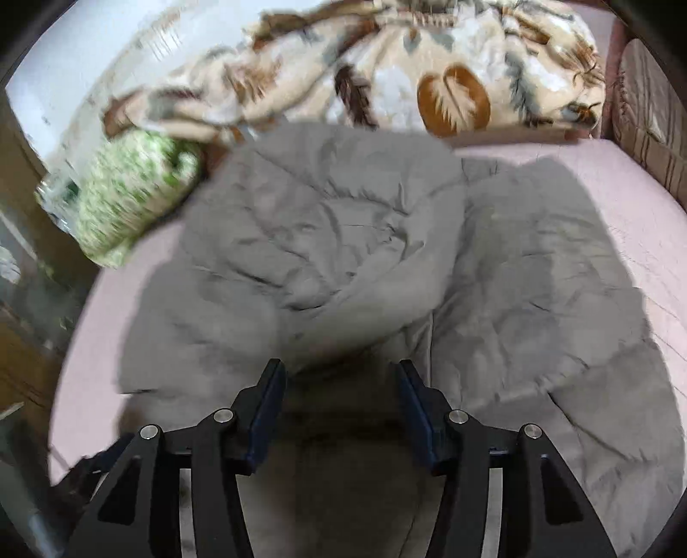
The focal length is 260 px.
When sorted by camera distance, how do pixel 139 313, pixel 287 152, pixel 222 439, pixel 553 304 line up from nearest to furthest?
pixel 222 439 < pixel 553 304 < pixel 287 152 < pixel 139 313

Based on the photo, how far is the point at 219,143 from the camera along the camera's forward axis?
13.33 inches

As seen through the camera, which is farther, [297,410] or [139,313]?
[139,313]

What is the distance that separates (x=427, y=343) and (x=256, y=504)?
14.8 centimetres

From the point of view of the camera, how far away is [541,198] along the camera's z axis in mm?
152

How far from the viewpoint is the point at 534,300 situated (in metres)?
0.122

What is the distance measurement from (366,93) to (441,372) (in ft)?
1.222

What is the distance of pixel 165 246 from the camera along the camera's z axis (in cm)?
43.9

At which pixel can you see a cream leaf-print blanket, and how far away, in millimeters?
(408,73), 268 millimeters

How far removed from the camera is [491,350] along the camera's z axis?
12.8 centimetres

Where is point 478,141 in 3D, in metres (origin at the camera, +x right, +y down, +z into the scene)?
(0.210, -0.233, 0.307)

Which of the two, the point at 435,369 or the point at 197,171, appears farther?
the point at 197,171

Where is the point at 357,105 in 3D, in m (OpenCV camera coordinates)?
(0.026, -0.277, 0.312)

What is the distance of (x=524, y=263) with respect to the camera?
0.441ft

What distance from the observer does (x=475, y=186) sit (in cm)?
19.3

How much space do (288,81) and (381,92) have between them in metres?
0.144

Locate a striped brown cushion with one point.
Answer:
(644, 112)

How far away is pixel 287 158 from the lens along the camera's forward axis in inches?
7.33
